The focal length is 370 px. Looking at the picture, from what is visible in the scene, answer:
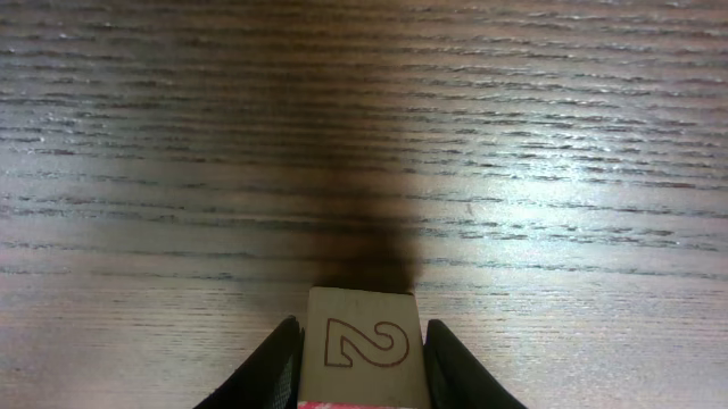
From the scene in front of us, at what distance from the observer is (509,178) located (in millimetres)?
78

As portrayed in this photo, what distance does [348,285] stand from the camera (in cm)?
10.0

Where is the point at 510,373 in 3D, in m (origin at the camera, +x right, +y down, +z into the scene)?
(0.053, 0.060, 0.129)

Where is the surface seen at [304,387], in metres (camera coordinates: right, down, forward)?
(-0.012, 0.038, 0.075)

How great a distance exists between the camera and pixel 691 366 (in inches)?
4.96

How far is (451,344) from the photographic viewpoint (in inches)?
3.02

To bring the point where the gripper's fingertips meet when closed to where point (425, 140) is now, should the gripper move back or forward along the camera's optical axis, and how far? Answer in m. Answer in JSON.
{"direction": "back", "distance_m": 0.022}

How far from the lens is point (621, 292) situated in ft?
0.333

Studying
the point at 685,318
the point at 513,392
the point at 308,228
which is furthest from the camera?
the point at 513,392

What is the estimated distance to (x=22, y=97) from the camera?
0.067 m

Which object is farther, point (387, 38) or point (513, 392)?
point (513, 392)

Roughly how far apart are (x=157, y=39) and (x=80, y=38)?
0.042ft

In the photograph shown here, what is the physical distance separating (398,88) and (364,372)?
5.8cm

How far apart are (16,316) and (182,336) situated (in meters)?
0.048

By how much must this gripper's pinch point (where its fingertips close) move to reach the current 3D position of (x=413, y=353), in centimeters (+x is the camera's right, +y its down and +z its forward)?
(1.2, -0.1, -1.2)

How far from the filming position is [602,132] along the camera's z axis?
2.80 inches

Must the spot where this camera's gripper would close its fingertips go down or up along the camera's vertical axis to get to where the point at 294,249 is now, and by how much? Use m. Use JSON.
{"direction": "up", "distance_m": 0.024}

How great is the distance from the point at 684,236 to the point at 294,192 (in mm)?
94

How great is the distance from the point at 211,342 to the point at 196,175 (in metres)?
0.066

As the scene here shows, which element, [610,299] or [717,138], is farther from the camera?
[610,299]

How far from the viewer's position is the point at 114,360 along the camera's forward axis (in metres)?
0.125

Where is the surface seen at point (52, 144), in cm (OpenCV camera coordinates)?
(-6.2, -1.2, 7.3)

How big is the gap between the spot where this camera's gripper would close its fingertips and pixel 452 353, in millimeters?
29

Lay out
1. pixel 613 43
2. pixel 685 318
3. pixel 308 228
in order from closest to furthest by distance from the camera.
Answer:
pixel 613 43 < pixel 308 228 < pixel 685 318

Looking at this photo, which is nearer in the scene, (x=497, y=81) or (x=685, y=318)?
(x=497, y=81)

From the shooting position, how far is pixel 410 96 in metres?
0.067
